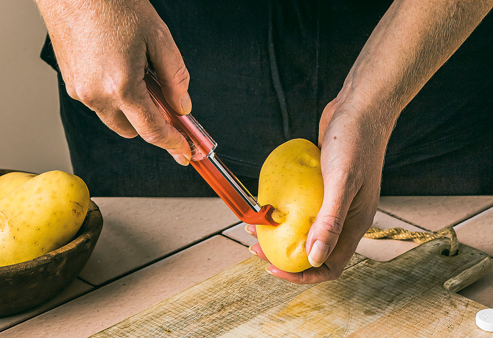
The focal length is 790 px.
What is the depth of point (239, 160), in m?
0.87
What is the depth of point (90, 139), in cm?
87.0
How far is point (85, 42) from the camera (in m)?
0.53
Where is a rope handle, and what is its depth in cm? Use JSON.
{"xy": [415, 235], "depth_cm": 70.6}
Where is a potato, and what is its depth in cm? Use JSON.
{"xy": [290, 202], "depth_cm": 58.9}
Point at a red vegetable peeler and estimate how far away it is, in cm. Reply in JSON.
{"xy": [210, 161], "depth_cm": 58.5}
